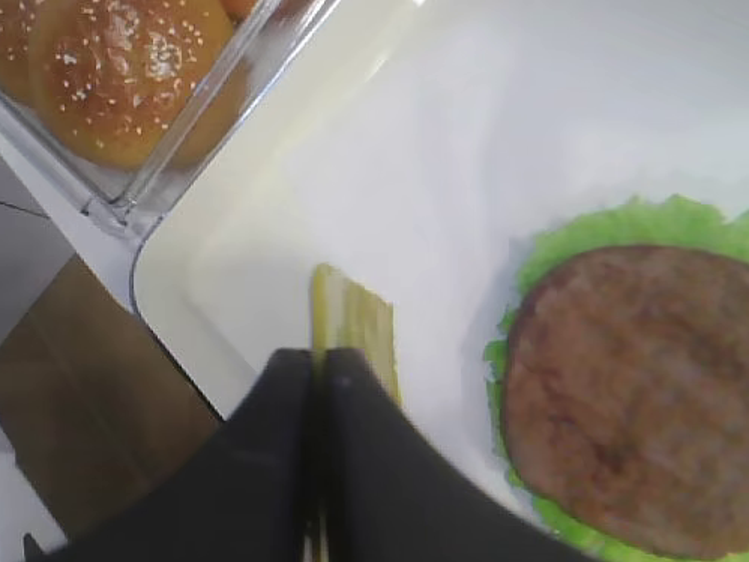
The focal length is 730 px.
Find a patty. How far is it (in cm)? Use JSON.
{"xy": [649, 415], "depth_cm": 21.0}
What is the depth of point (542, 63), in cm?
28.3
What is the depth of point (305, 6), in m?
0.31
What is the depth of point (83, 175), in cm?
32.0
